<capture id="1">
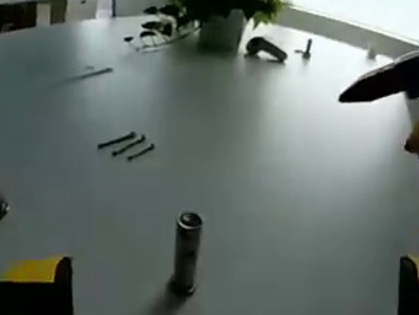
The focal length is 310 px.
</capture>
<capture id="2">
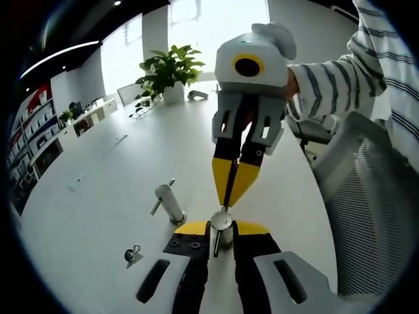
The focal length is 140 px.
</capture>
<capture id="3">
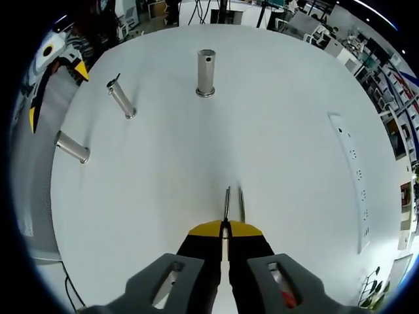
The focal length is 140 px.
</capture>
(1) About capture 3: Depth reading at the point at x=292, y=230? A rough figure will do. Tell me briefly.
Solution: Estimated at 13 cm.
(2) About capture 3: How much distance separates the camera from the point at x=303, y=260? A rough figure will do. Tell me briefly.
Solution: Estimated at 11 cm.
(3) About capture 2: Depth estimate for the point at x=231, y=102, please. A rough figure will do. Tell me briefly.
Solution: It's about 14 cm away.
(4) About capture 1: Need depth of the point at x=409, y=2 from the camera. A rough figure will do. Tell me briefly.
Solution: Roughly 173 cm.
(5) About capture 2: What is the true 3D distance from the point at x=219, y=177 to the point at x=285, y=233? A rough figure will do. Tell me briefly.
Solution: It's about 12 cm.
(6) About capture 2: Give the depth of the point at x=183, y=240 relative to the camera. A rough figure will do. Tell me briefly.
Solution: About 8 cm.
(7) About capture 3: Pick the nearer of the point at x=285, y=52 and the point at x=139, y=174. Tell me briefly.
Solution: The point at x=139, y=174 is nearer.
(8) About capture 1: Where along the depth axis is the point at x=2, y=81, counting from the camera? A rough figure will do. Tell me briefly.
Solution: Depth: 44 cm.
